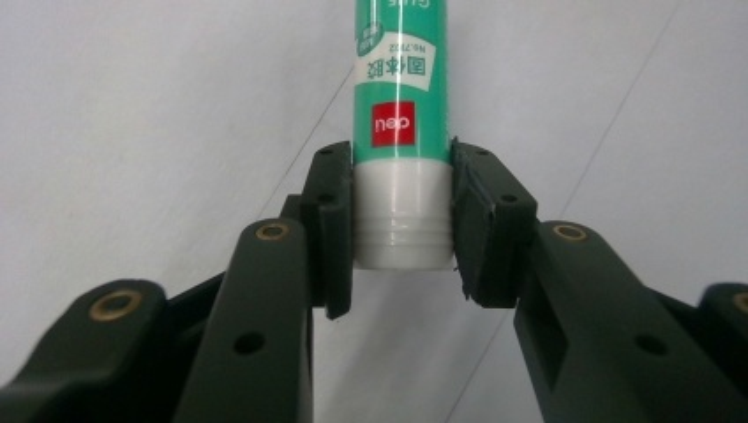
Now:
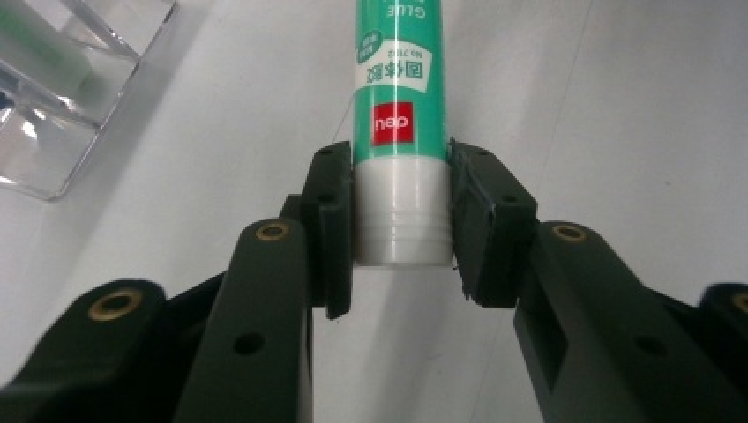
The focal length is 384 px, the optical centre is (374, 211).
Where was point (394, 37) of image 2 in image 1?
moved
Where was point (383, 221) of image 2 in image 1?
moved
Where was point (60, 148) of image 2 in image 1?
out of view
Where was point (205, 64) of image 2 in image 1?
out of view
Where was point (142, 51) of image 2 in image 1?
out of view
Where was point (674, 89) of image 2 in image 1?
out of view
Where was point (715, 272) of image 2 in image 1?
out of view
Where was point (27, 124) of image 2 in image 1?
out of view
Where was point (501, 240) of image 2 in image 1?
on the gripper
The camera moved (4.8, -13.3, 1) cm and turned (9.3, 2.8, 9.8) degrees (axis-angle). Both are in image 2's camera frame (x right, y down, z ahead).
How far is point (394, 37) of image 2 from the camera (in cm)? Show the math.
In image 1: it moved, so can't triangulate
Depth ~ 8.8 cm
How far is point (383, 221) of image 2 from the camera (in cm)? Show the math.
In image 1: it moved, so can't triangulate
Depth ~ 8.0 cm
